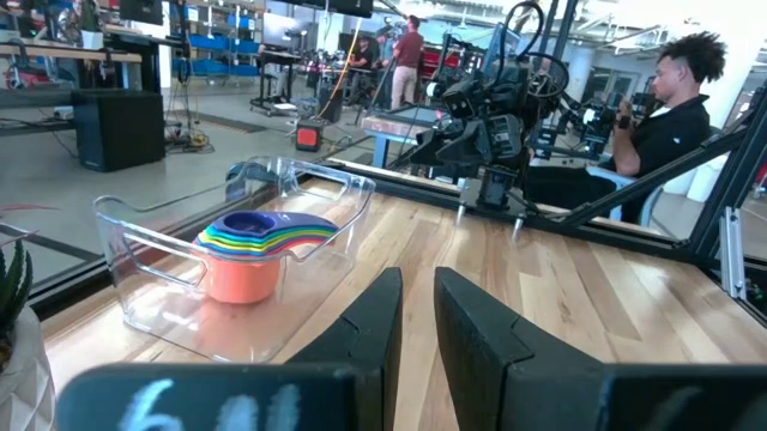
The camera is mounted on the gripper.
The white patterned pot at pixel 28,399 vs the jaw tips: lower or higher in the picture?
lower
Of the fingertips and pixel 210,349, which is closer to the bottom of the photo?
pixel 210,349
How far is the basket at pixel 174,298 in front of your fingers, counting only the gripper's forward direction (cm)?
~23.0 cm
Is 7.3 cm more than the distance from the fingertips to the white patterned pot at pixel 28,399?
nope
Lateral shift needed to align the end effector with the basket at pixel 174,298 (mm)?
217 mm left
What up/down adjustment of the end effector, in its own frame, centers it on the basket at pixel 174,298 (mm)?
146 mm down
